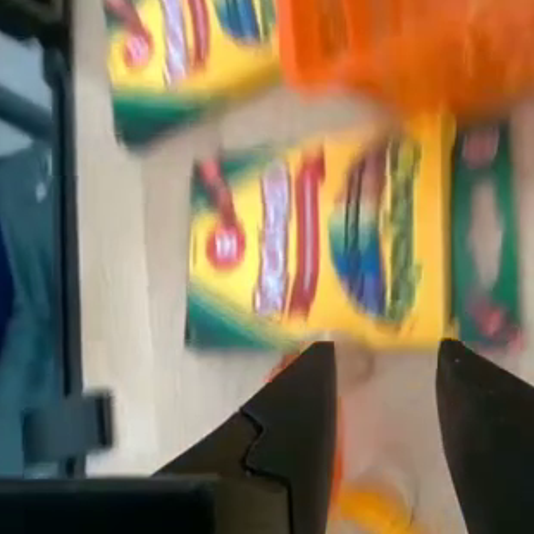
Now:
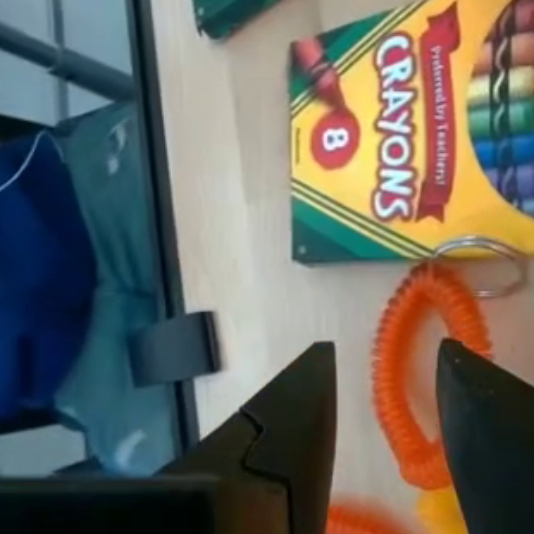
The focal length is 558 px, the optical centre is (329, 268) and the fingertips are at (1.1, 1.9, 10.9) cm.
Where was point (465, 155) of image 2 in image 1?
[326, 268]
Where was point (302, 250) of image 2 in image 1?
[193, 337]
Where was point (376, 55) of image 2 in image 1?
[262, 181]
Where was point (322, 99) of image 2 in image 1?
[219, 211]
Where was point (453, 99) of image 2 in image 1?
[319, 222]
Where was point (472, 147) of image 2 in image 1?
[331, 261]
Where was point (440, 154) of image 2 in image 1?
[307, 265]
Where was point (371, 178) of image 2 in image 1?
[253, 280]
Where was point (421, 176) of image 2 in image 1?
[291, 282]
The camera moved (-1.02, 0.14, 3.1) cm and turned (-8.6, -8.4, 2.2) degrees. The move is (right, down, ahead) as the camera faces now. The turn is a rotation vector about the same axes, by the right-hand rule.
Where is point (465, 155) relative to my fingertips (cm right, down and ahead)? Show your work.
Match in image 1: (326, 268)
Lens distortion: small
Corrected for the turn = (326, 268) rotated by (8.6, 8.4, -2.2) degrees = (407, 182)
Parallax in x = 407 - 465 = -58 px
Pixels from centre = 407 - 329 = 78 px
Depth = (focal length * move right - pixels from centre * move ahead) / parallax = (558 * (-1.02) - 78 * 3.1) / (-58) = (-569.16 - 241.8) / (-58) = -810.96 / (-58) = 14.0 cm
Right of the camera = (x - centre x) * depth / focal length = (465 - 329) * 14.0 / 558 = 3.4 cm
Down from the camera = (y - centre y) * depth / focal length = (155 - 268) * 14.0 / 558 = -2.8 cm
Offset = (right, down, depth) - fingertips = (3.4, -2.8, 14.0) - (1.1, 1.9, 10.9) = (2.3, -4.7, 3.1) cm
Is that point where the fingertips would close? no
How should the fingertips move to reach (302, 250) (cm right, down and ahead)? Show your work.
Match in image 1: (193, 337)
Lens distortion: small
Corrected for the turn = (193, 337) rotated by (8.6, 8.4, -2.2) degrees = (279, 256)
Parallax in x = 279 - 302 = -23 px
Pixels from centre = 279 - 329 = -50 px
Depth = (focal length * move right - pixels from centre * move ahead) / parallax = (558 * (-1.02) - (-50) * 3.1) / (-23) = (-569.16 - (-155)) / (-23) = -414.16 / (-23) = 18.0 cm
Right of the camera = (x - centre x) * depth / focal length = (302 - 329) * 18.0 / 558 = -0.9 cm
Down from the camera = (y - centre y) * depth / focal length = (250 - 268) * 18.0 / 558 = -0.6 cm
Offset = (right, down, depth) - fingertips = (-0.9, -0.6, 18.0) - (1.1, 1.9, 10.9) = (-2.0, -2.5, 7.1) cm
Is that point where the fingertips would close? no
